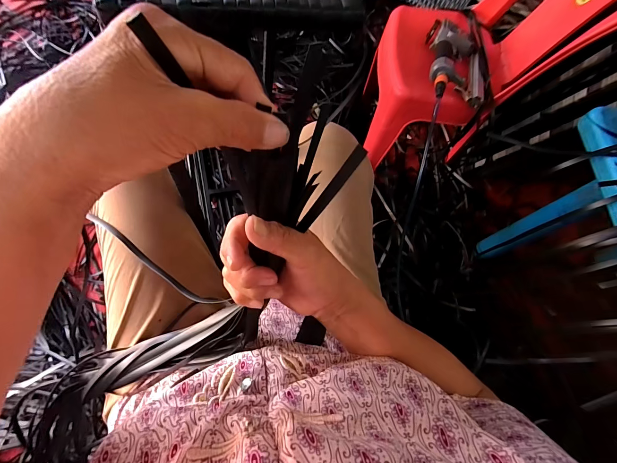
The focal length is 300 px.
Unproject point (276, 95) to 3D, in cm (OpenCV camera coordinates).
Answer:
(-11.7, -49.9, 109.9)

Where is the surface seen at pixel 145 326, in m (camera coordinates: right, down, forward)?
(-0.206, 0.120, 0.377)

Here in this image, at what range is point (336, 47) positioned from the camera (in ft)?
3.75

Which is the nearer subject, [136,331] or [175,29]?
[175,29]

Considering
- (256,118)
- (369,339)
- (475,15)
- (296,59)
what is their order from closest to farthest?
(256,118) → (369,339) → (475,15) → (296,59)

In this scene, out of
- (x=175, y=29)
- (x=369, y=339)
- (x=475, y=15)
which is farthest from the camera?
(x=475, y=15)

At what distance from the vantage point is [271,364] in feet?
0.87

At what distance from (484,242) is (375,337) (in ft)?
2.58

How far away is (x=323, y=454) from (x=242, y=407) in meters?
0.08

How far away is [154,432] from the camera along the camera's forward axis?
20.8cm

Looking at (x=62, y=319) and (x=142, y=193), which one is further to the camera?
(x=62, y=319)

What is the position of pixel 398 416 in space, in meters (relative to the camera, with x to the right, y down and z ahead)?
(0.064, 0.131, 0.212)

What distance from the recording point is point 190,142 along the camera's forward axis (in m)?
0.14

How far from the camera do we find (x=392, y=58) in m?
0.79

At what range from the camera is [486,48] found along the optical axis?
791 millimetres

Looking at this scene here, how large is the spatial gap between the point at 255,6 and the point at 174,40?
4.36 inches

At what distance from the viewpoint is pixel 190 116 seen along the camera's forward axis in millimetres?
136

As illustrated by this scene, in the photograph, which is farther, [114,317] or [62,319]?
[62,319]

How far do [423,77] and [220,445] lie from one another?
0.92 metres

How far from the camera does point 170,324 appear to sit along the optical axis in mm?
393

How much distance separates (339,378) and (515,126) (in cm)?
92.0

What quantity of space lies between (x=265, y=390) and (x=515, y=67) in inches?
38.19

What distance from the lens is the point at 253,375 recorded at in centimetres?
25.5
